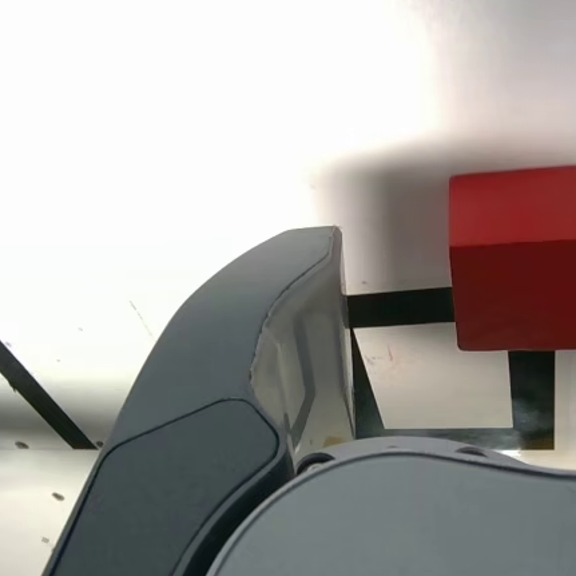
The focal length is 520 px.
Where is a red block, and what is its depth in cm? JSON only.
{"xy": [528, 231], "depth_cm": 13.1}
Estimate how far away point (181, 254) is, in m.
0.210
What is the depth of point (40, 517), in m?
0.418
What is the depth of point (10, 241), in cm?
22.2
